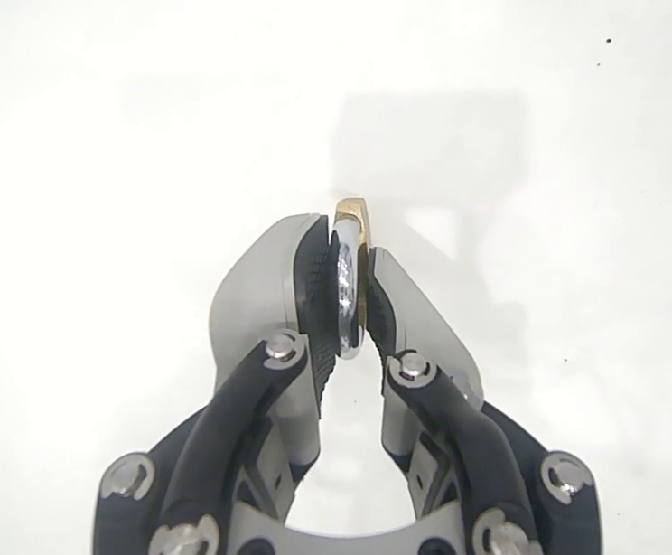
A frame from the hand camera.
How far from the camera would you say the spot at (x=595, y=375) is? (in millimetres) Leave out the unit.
165
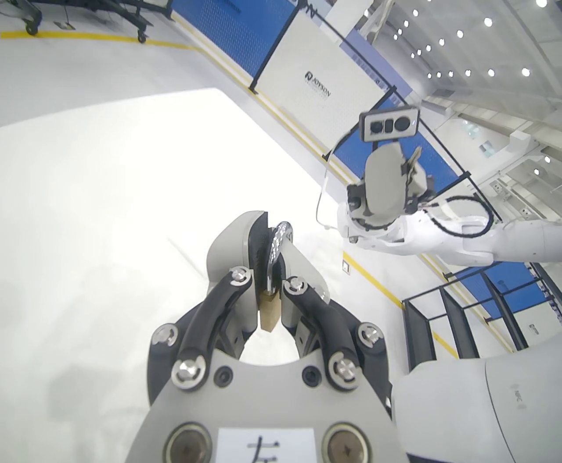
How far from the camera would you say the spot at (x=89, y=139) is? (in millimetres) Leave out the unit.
292
